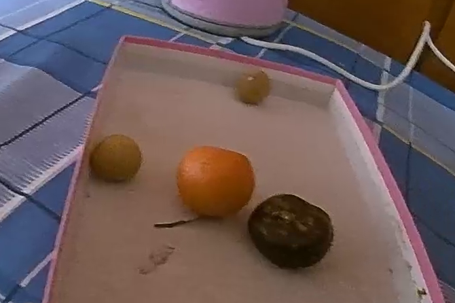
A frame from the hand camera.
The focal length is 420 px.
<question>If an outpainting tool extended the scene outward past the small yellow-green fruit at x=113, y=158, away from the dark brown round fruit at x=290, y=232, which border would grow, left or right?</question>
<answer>Left</answer>
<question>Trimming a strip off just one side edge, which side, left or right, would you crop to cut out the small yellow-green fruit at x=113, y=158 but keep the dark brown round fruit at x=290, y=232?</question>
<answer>Left</answer>
